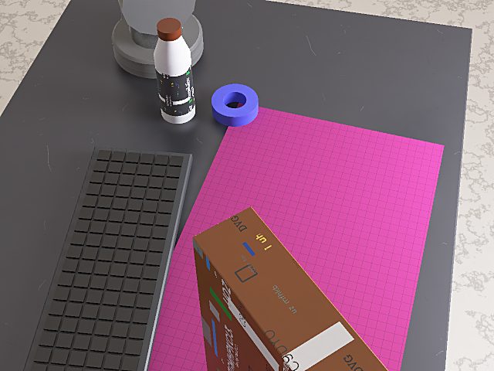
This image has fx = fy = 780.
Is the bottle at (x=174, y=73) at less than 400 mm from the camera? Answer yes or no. No
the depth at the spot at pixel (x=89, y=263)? 898 mm
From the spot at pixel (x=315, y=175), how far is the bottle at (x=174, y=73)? 224 mm
